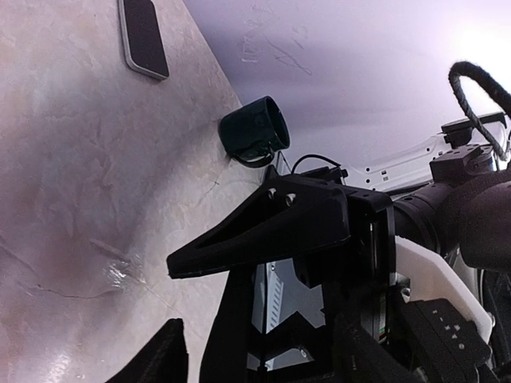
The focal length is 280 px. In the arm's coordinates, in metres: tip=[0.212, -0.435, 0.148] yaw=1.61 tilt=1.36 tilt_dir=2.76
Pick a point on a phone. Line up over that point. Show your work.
Phone: pixel (144, 53)
Where the gripper would land: (238, 333)
Error right in the image ≈ -0.042 m
Error up in the image ≈ 0.290 m
Image right, in the arm's axes = (cos(yaw), sin(yaw)) = (cos(1.61), sin(1.61)) = (-0.039, 0.999)
Image up, in the arm's axes = (-sin(yaw), cos(yaw)) = (-0.999, -0.039)
Move = error right × image right + error up × image up = -0.042 × (-0.039, 0.999) + 0.290 × (-0.999, -0.039) = (-0.288, -0.053) m
Goal = tip + move = (0.212, -0.435) + (-0.288, -0.053) = (-0.076, -0.488) m
Length of the move = √((-0.288)² + (-0.053)²) = 0.293 m
Lined up to begin with (within 0.02 m)? 0.293 ≥ 0.02, so no
